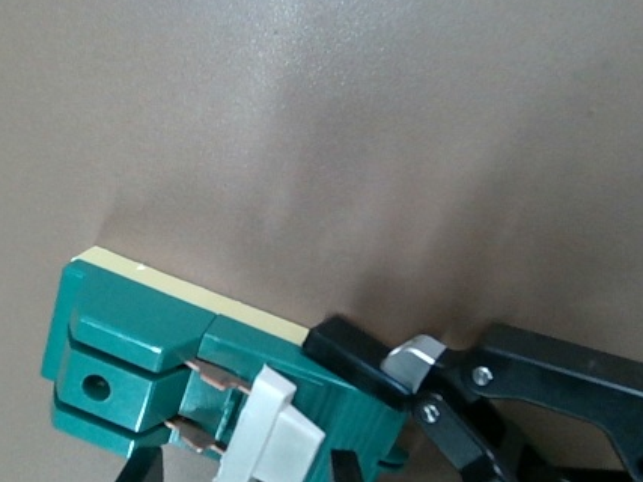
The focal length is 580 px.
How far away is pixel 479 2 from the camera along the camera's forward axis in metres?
0.174

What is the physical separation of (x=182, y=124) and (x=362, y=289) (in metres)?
0.081

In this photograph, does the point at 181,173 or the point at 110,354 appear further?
the point at 181,173

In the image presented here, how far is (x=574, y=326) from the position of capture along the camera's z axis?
19.2 centimetres

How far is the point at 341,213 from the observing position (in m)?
0.192

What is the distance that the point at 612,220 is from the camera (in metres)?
0.184

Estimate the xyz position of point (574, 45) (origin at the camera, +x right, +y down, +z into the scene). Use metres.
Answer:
(0.072, -0.056, 0.174)

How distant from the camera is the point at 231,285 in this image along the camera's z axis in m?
0.202

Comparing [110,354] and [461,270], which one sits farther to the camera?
[461,270]

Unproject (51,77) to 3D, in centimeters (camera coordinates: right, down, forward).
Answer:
(-9.0, -5.5, 19.2)

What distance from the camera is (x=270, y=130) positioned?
0.618 feet

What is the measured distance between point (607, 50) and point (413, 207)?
70 mm

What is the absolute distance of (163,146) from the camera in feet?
0.635

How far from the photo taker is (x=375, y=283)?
196mm

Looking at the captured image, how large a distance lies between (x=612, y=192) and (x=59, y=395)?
179 millimetres

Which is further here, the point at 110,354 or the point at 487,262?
the point at 487,262

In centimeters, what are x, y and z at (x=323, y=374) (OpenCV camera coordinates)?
(0.0, 4.1, 17.7)

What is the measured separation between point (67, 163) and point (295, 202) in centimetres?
8.1

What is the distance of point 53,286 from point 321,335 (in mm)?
104

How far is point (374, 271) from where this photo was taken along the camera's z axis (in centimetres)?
19.6
